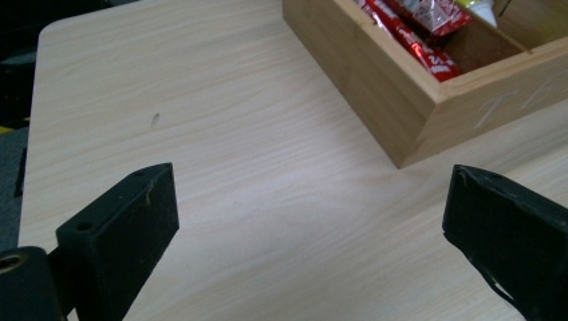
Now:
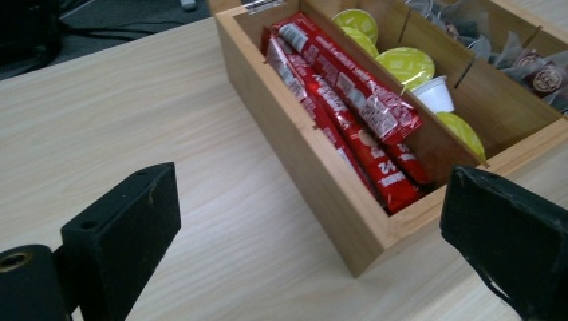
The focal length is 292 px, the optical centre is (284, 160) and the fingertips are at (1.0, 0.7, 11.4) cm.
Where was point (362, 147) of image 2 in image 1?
[415, 43]
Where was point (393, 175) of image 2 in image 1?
[441, 66]
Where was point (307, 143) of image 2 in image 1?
[367, 36]
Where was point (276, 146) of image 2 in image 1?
[327, 65]
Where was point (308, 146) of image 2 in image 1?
[368, 38]
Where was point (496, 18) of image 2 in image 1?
out of view
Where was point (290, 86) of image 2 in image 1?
out of view
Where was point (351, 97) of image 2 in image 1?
[406, 4]
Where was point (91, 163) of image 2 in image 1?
[164, 76]
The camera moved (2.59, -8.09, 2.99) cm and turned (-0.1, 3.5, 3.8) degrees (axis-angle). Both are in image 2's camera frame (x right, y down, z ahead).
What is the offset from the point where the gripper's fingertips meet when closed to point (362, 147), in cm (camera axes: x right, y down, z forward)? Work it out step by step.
Same point in image 1: (415, 43)
Lens distortion: small
Without the rotation = (415, 43) rotated by (0.1, -3.5, -3.8) degrees = (386, 38)
Disparity in y = 38 - 147 = -109 px
Pixels from centre = 38 - 160 = -122 px
Depth = (focal length * move down - pixels from centre * move ahead) / disparity = (292 * (-8.09) - (-122) * 2.99) / (-109) = (-2362.28 - (-364.78)) / (-109) = -1997.5 / (-109) = 18.3 cm
Right of the camera = (x - centre x) * depth / focal length = (362 - 284) * 18.3 / 292 = 4.9 cm
Down from the camera = (y - centre y) * depth / focal length = (147 - 160) * 18.3 / 292 = -0.8 cm
Offset = (right, down, depth) - fingertips = (4.9, -0.8, 18.3) - (1.0, 0.7, 11.4) = (3.9, -1.5, 6.9) cm
If I closed now, would that point be between the fingertips? no
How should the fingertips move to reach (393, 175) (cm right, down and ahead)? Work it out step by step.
Same point in image 1: (441, 66)
Lens distortion: small
Without the rotation = (441, 66) rotated by (0.1, -3.5, -3.8) degrees = (412, 59)
Disparity in y = 59 - 175 = -116 px
Pixels from centre = 59 - 160 = -101 px
Depth = (focal length * move down - pixels from centre * move ahead) / disparity = (292 * (-8.09) - (-101) * 2.99) / (-116) = (-2362.28 - (-301.99)) / (-116) = -2060.29 / (-116) = 17.8 cm
Right of the camera = (x - centre x) * depth / focal length = (393 - 284) * 17.8 / 292 = 6.6 cm
Down from the camera = (y - centre y) * depth / focal length = (175 - 160) * 17.8 / 292 = 0.9 cm
Offset = (right, down, depth) - fingertips = (6.6, 0.9, 17.8) - (1.0, 0.7, 11.4) = (5.6, 0.2, 6.4) cm
If I closed now, would that point be between the fingertips? no
